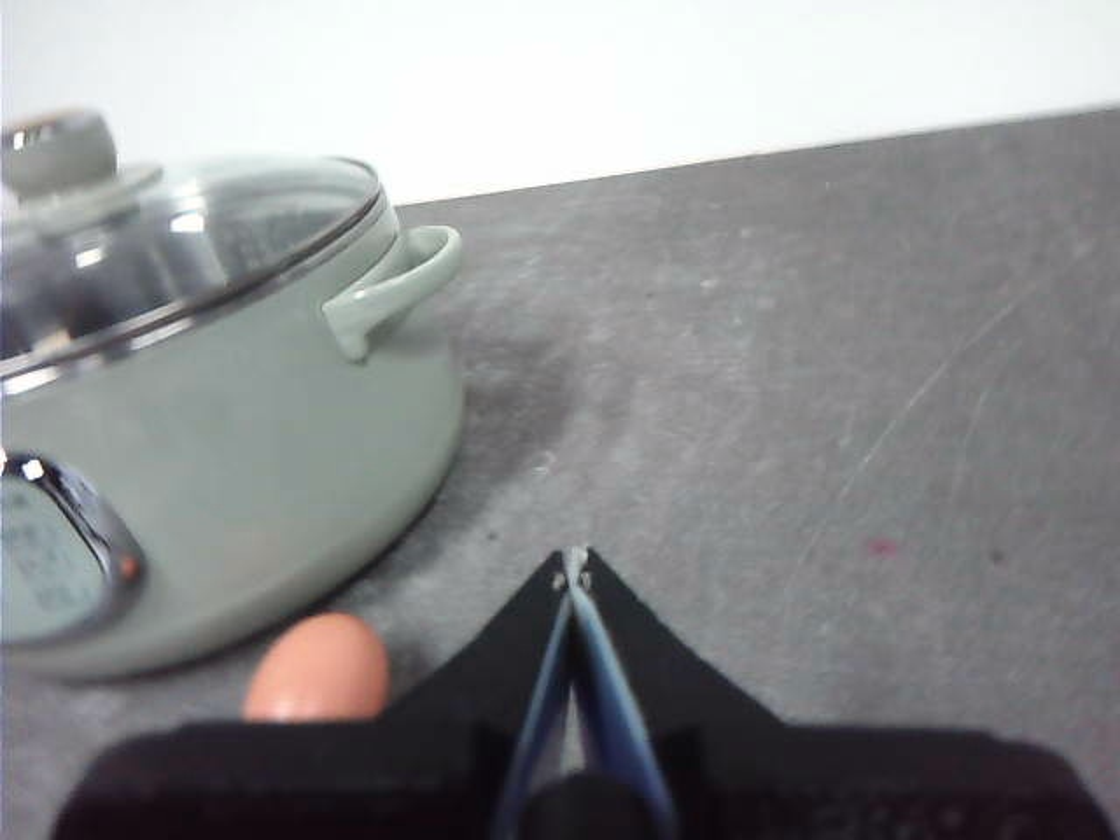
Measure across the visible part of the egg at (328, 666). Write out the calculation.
Real span ≈ 4.2 cm
Endpoints: (256, 669), (387, 664)
Apparent span = √((387 - 256)² + (669 - 664)²) = 131 px
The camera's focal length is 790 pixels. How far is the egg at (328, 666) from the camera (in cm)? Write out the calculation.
Depth = focal length × real span / apparent span = 790 × 4.2 / 131 = 25.3 cm
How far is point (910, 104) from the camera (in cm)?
68.4
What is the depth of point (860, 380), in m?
0.387
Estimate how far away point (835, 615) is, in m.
0.272
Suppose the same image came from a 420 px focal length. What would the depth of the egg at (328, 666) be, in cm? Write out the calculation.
Depth = focal length × real span / apparent span = 420 × 4.2 / 131 = 13.5 cm
